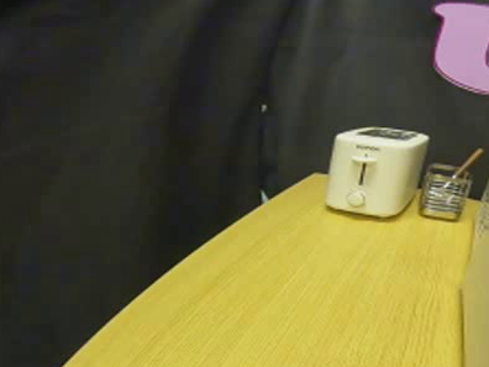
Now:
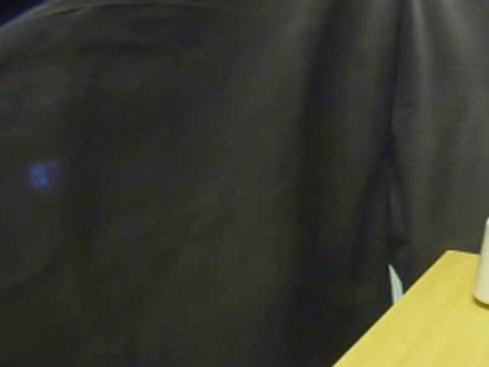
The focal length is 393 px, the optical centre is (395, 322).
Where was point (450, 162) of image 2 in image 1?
[319, 94]
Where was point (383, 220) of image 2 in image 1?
[255, 146]
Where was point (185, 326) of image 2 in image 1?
[65, 237]
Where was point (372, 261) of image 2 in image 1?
[242, 183]
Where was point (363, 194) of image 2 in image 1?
[236, 122]
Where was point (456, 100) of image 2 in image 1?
[332, 39]
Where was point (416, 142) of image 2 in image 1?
[290, 76]
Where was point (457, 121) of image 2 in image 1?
[330, 57]
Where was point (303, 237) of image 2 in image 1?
[175, 159]
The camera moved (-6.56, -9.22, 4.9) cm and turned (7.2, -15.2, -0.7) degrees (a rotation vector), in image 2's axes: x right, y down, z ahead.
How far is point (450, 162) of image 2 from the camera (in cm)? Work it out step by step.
Match in image 1: (319, 94)
Lens distortion: too large to triangulate
Depth by eye ≈ 70.6 cm
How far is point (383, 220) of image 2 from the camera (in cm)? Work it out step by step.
Match in image 1: (255, 146)
Lens distortion: too large to triangulate
Depth by eye ≈ 80.7 cm
